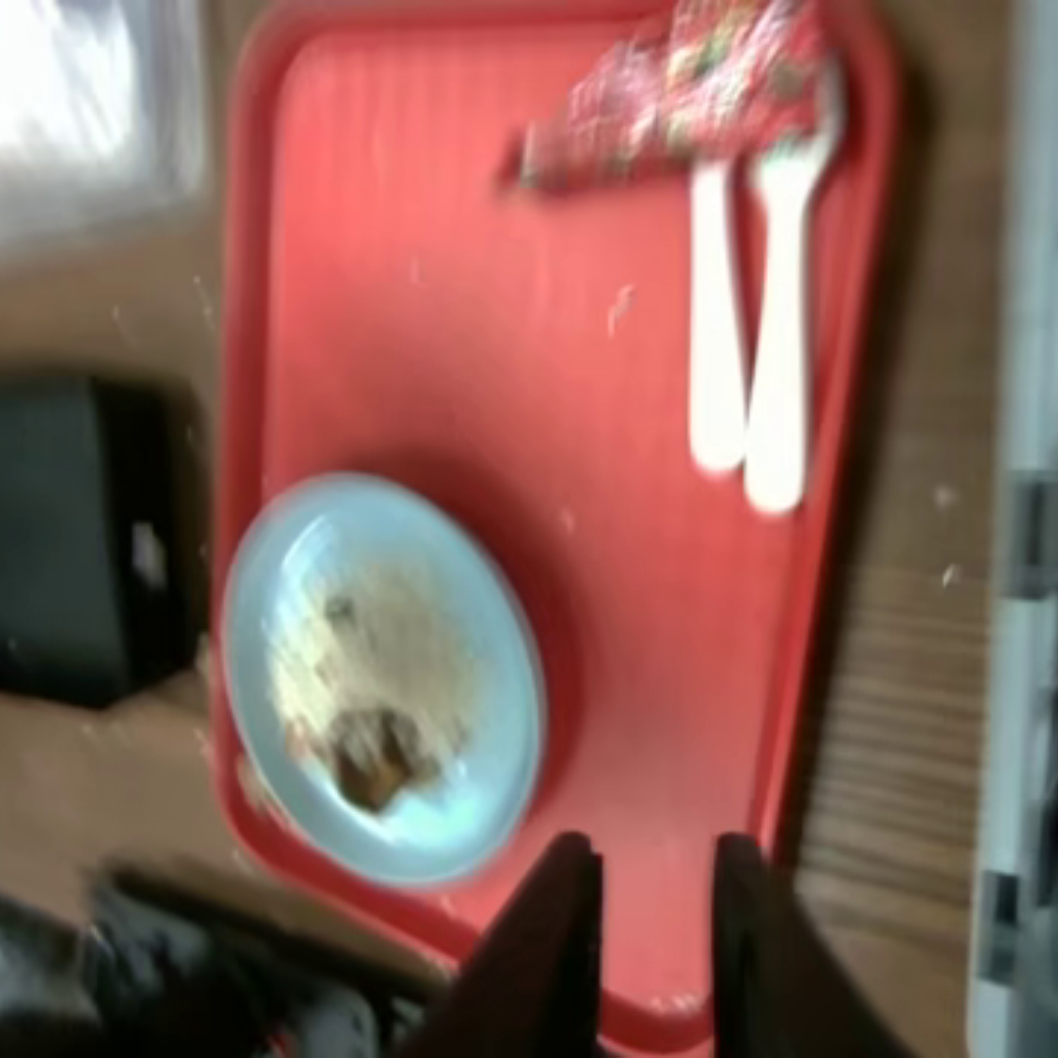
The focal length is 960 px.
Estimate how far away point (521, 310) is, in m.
0.380
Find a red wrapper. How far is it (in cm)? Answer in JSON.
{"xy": [703, 89], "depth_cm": 31.8}
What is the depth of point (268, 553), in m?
0.443
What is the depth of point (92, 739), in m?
0.568
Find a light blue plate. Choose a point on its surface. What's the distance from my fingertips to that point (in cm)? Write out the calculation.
Where the fingertips would meet: at (649, 877), depth ≈ 9.5 cm
Light blue plate: at (345, 524), depth ≈ 42.5 cm
Forward = object depth - fingertip depth = 42.5 - 9.5 = 33.0 cm
Right of the fingertips ≈ -13.7 cm
Down from the fingertips ≈ -3.6 cm
Total distance = √(forward² + right² + down²) = √(33.0² + (-13.7)² + (-3.6)²) = 35.9 cm
